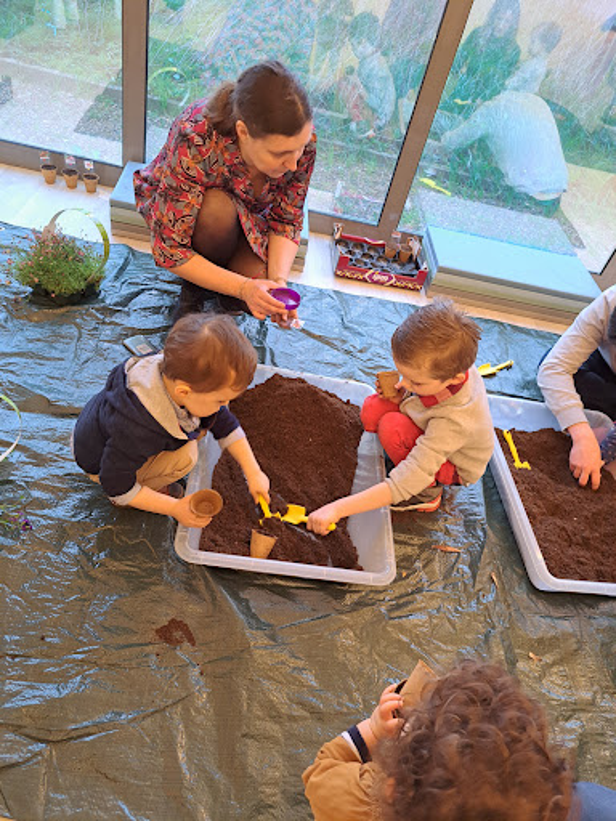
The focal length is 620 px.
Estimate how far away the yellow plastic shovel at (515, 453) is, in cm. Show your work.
Opposite edges: (503, 430), (527, 470)
Real size ≈ 14.6 cm
Apparent size = √((527 − 503)² + (470 − 430)²) = 47 px
Distance = focal length × real size ÷ apparent size = 620 × 14.6 ÷ 47 = 192.6 cm
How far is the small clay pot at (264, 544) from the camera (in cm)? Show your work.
Opposite edges: (258, 530), (258, 559)
Real size ≈ 6.8 cm
Apparent size = 559 − 530 = 29 px
Distance = focal length × real size ÷ apparent size = 620 × 6.8 ÷ 29 = 145.4 cm
